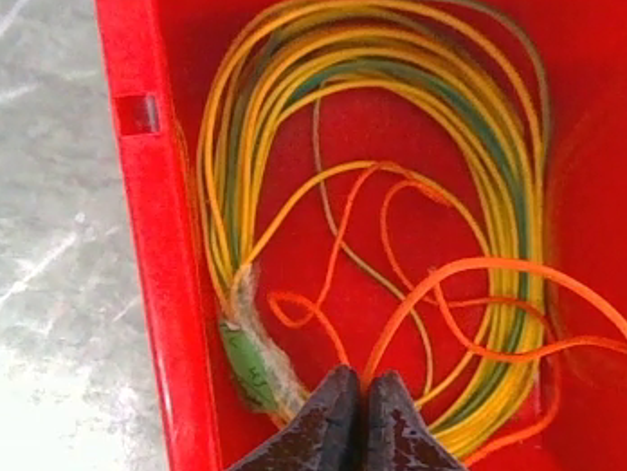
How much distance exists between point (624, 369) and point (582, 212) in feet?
0.139

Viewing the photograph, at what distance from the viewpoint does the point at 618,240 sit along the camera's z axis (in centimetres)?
18.4

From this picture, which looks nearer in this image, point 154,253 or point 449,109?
point 154,253

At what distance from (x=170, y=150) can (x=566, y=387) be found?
143 mm

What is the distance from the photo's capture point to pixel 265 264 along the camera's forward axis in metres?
0.226

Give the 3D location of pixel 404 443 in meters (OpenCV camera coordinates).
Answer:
(0.012, 0.028, 0.102)

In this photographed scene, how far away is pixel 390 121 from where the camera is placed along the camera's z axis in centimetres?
22.4

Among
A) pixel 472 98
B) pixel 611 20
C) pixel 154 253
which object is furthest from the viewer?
pixel 472 98

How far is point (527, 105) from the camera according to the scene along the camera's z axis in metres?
0.208

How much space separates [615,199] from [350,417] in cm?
9.9

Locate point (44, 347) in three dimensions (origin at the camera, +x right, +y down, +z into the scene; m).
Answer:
(-0.075, 0.032, 0.226)

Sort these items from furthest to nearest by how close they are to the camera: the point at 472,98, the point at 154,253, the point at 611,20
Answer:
the point at 472,98 > the point at 611,20 > the point at 154,253

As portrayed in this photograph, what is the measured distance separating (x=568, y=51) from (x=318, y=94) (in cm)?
6.6

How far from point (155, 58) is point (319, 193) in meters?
0.090

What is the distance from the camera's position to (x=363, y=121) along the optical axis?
0.223 m

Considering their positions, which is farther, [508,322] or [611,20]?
[508,322]

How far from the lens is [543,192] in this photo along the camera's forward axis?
222 millimetres

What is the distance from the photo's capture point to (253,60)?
200 millimetres

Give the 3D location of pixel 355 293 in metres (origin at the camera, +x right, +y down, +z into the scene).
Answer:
(0.013, 0.017, 0.231)

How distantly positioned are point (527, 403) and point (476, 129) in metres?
0.090

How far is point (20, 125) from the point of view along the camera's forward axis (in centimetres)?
21.6

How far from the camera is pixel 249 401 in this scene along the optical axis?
223mm
